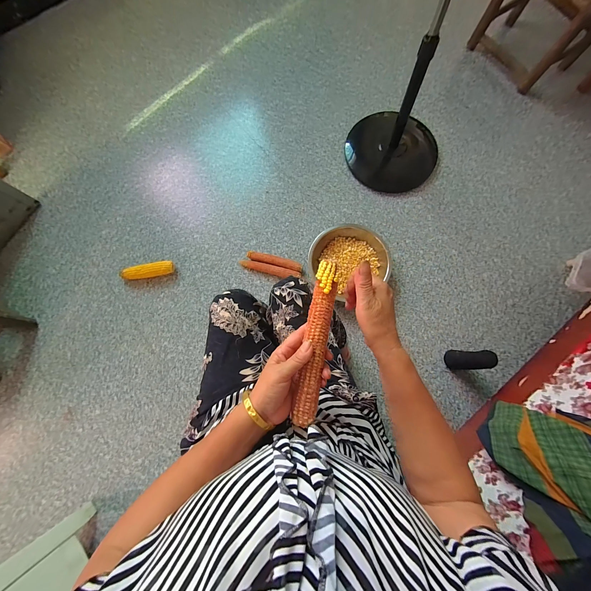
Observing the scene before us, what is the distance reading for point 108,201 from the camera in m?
1.039

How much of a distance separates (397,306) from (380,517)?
2.565 ft

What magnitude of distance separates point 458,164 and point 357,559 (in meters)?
1.294

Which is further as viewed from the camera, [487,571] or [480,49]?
[480,49]

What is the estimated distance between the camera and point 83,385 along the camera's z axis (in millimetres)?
861

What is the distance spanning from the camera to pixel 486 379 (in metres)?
0.858

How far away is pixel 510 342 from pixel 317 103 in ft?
4.057

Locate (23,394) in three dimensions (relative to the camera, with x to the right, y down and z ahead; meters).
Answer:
(-0.915, 0.333, 0.854)

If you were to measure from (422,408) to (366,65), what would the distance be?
1500 millimetres

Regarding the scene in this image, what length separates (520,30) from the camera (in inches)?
47.25

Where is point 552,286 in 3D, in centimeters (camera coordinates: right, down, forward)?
(94.6, -3.5, 93.5)

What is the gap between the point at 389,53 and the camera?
1.189 meters

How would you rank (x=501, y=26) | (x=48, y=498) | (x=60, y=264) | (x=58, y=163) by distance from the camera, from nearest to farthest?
(x=48, y=498) → (x=60, y=264) → (x=58, y=163) → (x=501, y=26)

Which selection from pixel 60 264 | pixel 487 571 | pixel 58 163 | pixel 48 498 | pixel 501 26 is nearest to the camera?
pixel 487 571

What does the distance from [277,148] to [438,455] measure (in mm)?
1157

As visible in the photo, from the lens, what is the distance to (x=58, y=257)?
983mm

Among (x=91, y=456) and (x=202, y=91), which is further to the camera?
(x=202, y=91)

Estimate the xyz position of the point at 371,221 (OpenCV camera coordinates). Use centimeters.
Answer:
(29.6, -29.0, 99.2)

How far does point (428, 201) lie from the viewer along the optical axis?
1.008m

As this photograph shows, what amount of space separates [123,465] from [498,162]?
178.3 cm

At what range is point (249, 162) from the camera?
107.2 cm

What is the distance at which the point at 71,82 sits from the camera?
1.212 metres

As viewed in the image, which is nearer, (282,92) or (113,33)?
(282,92)
